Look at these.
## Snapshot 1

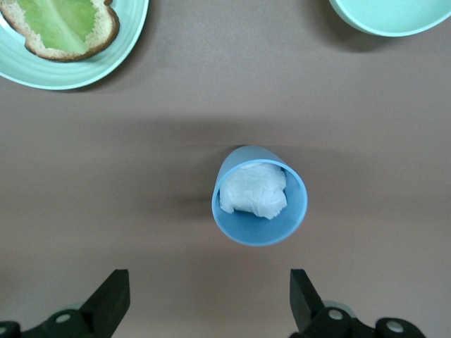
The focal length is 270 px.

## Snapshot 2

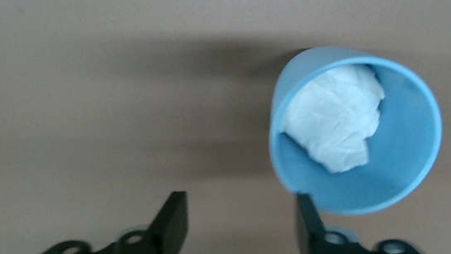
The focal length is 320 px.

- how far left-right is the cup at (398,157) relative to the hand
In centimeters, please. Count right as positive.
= +7.7
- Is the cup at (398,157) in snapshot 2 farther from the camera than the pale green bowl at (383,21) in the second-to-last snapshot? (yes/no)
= no
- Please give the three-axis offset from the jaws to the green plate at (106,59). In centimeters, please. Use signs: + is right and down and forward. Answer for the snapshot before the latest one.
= [-11.1, -16.4, +12.0]
